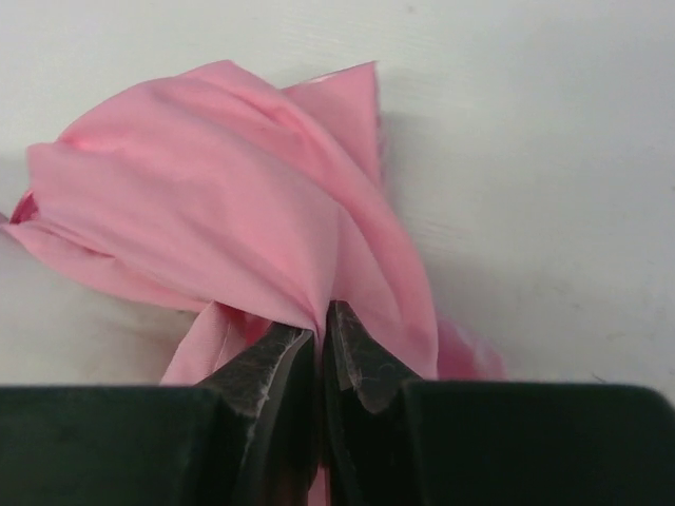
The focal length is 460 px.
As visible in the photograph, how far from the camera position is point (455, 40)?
272 millimetres

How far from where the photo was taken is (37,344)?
0.985ft

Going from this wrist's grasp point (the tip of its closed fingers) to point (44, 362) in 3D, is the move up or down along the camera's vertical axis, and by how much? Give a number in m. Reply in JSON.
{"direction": "down", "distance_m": 0.055}

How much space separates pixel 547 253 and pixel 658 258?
0.181ft

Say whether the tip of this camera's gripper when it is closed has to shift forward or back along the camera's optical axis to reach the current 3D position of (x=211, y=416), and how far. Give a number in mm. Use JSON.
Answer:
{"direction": "back", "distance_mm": 111}

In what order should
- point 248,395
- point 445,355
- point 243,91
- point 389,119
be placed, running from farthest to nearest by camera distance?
1. point 389,119
2. point 445,355
3. point 243,91
4. point 248,395

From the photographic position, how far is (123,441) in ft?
0.10

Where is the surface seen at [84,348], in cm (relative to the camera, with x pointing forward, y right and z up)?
(29.6, -16.7, -6.3)

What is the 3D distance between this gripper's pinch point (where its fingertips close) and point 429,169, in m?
0.15

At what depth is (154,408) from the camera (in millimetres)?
32

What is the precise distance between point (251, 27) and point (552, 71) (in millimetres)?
186

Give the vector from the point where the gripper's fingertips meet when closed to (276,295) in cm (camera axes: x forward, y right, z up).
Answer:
(-2.2, -1.0, 0.6)

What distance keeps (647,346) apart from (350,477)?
237 millimetres

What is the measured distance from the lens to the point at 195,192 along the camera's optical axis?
5.69 inches

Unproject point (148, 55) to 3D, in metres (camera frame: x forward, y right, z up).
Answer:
(0.307, -0.129, 0.135)

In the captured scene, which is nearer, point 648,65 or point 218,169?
point 218,169

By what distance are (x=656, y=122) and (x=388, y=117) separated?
14.5 centimetres

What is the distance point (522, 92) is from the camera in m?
0.26

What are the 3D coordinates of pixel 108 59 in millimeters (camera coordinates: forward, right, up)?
(312, -160, 135)

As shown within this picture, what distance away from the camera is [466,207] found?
263 mm

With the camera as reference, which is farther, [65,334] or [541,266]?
[65,334]

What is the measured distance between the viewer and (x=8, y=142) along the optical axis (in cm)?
32.1

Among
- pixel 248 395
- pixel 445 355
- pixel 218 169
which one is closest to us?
pixel 248 395

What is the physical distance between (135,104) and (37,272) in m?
0.21

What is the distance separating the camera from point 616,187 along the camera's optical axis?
0.25 m

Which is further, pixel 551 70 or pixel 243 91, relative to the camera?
pixel 551 70

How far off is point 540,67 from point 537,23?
0.03 metres
